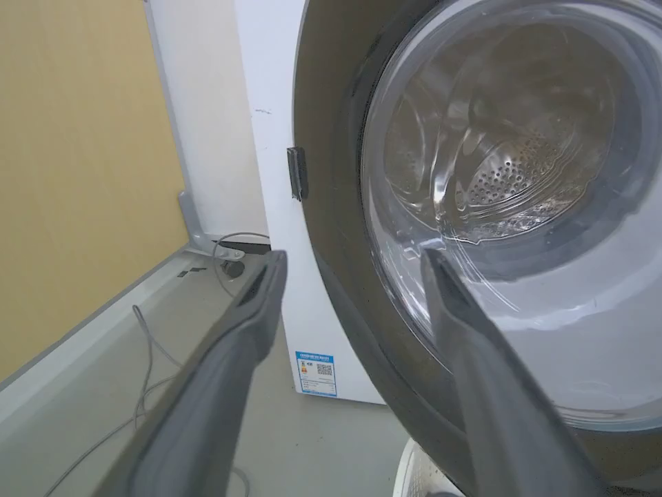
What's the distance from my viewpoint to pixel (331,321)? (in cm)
53.8

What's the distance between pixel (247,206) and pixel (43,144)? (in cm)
51.6

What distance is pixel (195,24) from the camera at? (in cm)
87.1

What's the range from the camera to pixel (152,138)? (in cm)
94.5

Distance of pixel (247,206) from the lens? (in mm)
1102

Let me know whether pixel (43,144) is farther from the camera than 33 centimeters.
Yes

